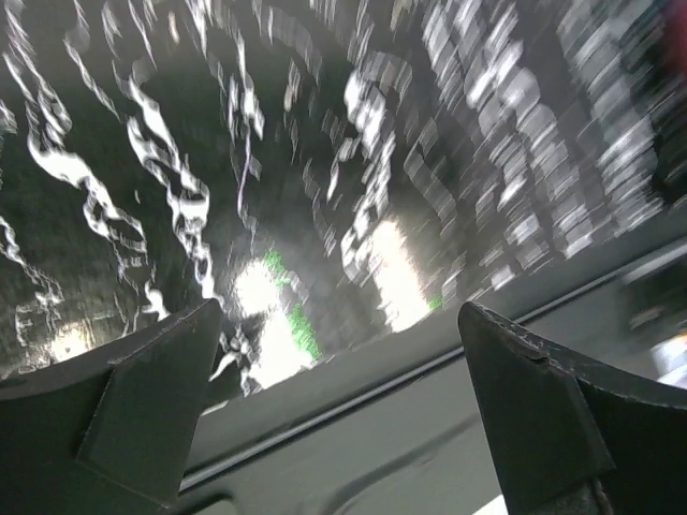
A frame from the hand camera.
So how far away from us is point 535,92 in this picture in cm?
41.7
Could you check if point 145,17 is closer to the camera than 10 centimetres? Write 1 for yes and 0 for no.
0
Give the depth of point 203,34 relative to the camera. I need it in cm.
29.7
Which one is deeper in the image, point 243,461 or point 456,129?
point 456,129
Tell me the distance between the camera and point 268,432. I need it in cm.
28.6
In this picture, how far from the camera is point 618,342 in cm?
42.0
